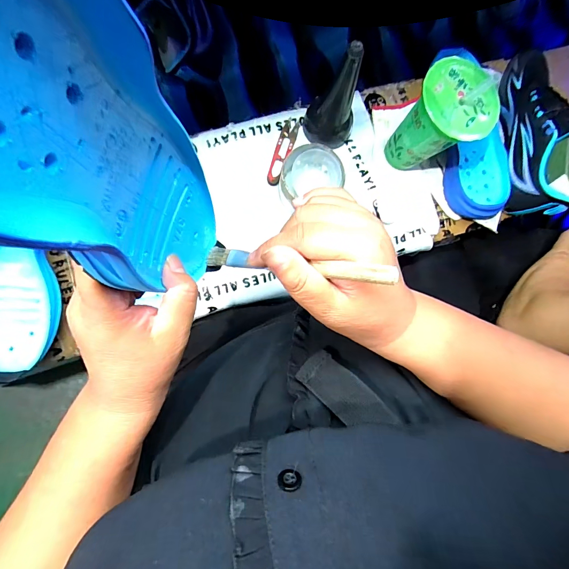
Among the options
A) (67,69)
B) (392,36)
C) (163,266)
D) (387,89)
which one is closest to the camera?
(67,69)

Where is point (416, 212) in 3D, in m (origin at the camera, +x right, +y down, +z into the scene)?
(0.195, -0.107, 0.486)

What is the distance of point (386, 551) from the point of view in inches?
5.70

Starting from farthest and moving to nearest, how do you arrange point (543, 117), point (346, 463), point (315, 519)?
point (543, 117) → point (346, 463) → point (315, 519)

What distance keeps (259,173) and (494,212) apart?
34.1 centimetres

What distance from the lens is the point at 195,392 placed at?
0.991ft

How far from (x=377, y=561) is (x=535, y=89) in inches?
23.31

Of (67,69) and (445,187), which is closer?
(67,69)

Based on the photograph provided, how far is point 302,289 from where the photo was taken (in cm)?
19.6

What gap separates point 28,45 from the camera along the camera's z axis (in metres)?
0.087

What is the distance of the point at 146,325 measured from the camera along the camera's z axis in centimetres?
21.5

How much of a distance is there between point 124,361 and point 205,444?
9.5cm

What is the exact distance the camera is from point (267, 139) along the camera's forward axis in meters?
0.472

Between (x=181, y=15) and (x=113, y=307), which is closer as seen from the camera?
(x=113, y=307)

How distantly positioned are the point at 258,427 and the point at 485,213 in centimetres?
43.6

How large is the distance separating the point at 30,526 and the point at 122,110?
10.63 inches

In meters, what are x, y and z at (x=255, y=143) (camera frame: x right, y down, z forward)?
(-0.041, -0.201, 0.469)

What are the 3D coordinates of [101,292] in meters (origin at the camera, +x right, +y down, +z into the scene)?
(-0.105, 0.004, 0.189)

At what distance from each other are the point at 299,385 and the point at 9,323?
14.44 inches

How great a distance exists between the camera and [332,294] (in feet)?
0.670

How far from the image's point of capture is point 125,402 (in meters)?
0.221

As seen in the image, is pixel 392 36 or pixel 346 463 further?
pixel 392 36

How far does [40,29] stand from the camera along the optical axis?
89 millimetres
